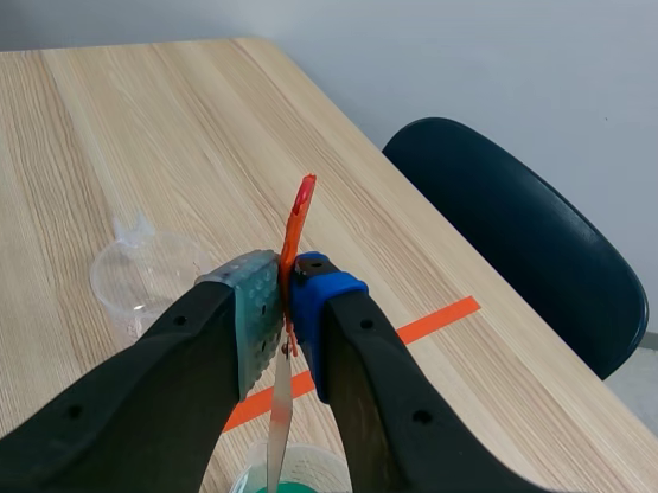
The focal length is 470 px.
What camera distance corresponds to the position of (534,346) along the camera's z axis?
0.518m

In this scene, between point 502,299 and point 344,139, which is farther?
point 344,139

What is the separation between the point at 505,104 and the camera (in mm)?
955

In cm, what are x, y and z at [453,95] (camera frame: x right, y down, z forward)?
(25.3, -30.7, 94.7)

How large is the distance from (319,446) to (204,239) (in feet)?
0.849

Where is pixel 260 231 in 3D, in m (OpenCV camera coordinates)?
(-0.081, -0.017, 0.551)

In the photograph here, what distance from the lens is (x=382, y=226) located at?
1.975ft

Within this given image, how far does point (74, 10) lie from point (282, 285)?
967 mm

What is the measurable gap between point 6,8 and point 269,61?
50.0 cm

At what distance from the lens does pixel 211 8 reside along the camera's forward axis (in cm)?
85.0

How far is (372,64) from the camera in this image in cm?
91.0

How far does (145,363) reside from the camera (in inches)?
2.90

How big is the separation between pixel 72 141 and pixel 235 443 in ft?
1.442

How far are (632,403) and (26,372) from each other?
1558 millimetres

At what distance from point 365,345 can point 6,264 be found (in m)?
0.490

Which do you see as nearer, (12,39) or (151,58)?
(151,58)

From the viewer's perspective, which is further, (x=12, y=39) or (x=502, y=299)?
(x=12, y=39)

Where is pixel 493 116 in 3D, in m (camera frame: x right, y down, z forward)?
(0.346, -0.272, 0.975)

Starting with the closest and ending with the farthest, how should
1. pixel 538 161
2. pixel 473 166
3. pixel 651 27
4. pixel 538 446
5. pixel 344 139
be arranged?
pixel 538 446, pixel 473 166, pixel 344 139, pixel 651 27, pixel 538 161

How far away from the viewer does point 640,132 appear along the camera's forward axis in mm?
982

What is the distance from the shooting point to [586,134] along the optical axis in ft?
3.257

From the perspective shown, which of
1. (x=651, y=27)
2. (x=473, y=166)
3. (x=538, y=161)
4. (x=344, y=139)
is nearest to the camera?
(x=473, y=166)

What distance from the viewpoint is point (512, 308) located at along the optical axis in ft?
1.807
